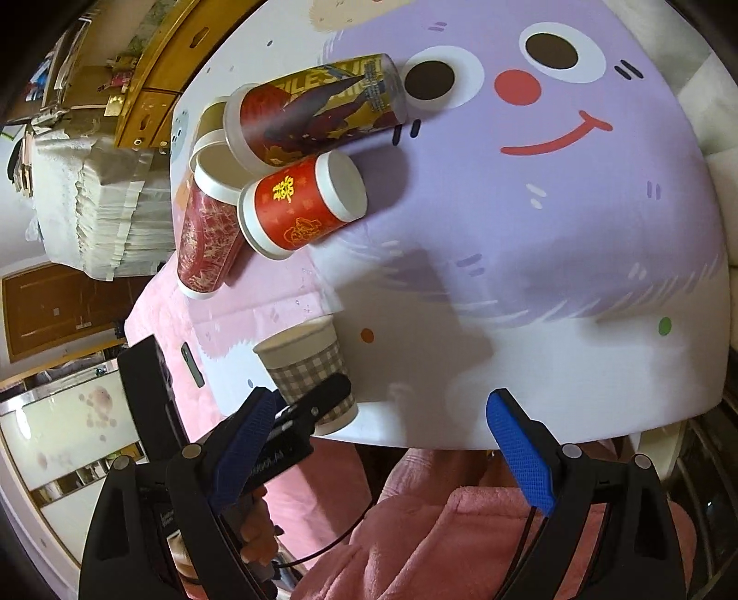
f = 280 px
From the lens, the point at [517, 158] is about 0.169 metres away.
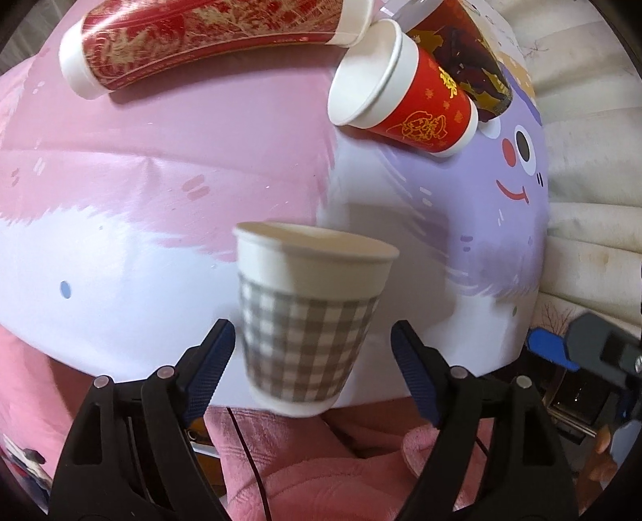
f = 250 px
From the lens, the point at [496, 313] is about 0.290 metres away.
